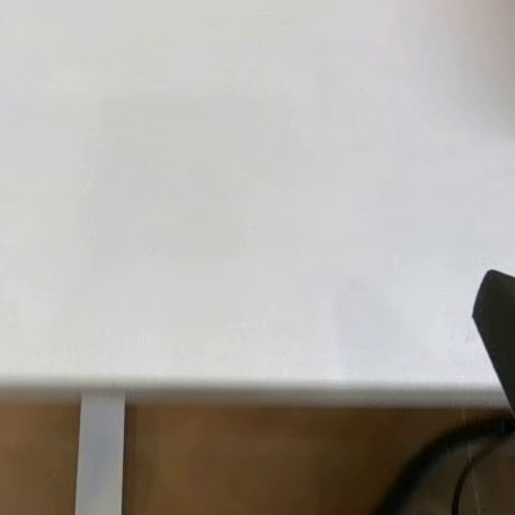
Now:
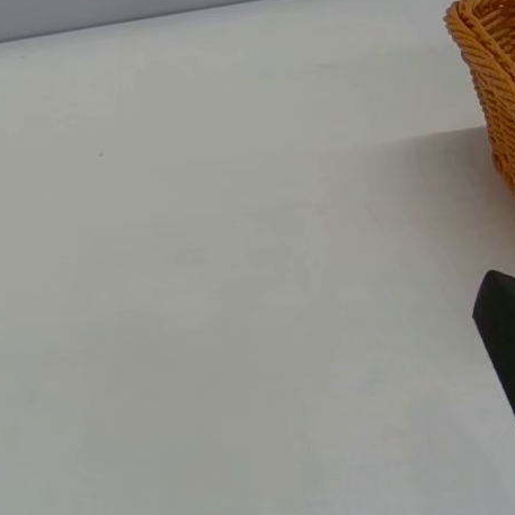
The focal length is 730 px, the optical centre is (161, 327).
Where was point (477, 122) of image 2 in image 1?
out of view
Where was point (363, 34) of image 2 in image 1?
out of view
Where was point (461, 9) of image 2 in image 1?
out of view
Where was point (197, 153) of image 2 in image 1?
out of view
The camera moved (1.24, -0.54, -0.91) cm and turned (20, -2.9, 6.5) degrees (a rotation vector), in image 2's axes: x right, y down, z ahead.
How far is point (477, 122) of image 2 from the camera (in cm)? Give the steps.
Same point in image 1: out of view, so can't triangulate
Depth ≈ 48.8 cm
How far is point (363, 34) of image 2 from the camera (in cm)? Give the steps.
Same point in image 1: out of view, so can't triangulate
Depth ≈ 59.9 cm
